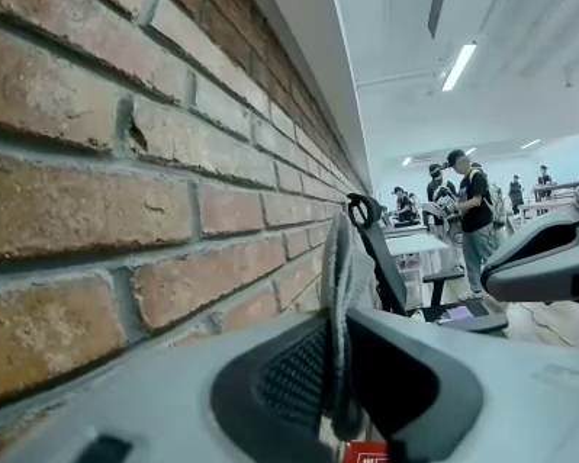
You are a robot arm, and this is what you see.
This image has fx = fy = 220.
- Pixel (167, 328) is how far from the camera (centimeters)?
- About 15.3 centimeters.
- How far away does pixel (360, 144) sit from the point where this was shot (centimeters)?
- Looks like 107.8 centimeters.
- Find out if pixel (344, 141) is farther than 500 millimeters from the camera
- Yep.
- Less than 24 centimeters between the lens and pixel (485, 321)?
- Nope.
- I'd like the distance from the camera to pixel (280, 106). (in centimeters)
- I'd estimate 39.3 centimeters.
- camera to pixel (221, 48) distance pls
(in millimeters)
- Approximately 222 millimeters.
